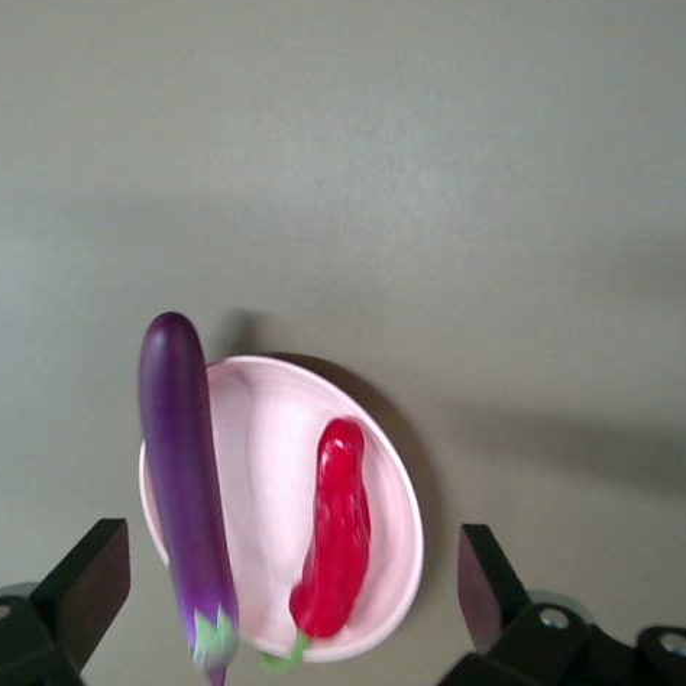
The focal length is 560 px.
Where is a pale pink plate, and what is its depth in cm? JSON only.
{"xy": [261, 469], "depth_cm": 36.4}
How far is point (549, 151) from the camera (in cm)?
26.5
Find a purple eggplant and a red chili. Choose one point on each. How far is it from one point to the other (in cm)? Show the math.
Purple eggplant: pixel (184, 484), depth ≈ 31.8 cm
Red chili: pixel (339, 528), depth ≈ 31.3 cm
Difference in the image plane ≈ 9.1 cm
Depth difference = 31.8 − 31.3 = 0.5 cm
Total distance = √(difference in the image plane² + depth difference²) = √(9.1² + 0.5²) = 9.1 cm
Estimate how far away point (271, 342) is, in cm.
34.8
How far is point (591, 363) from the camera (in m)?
0.276
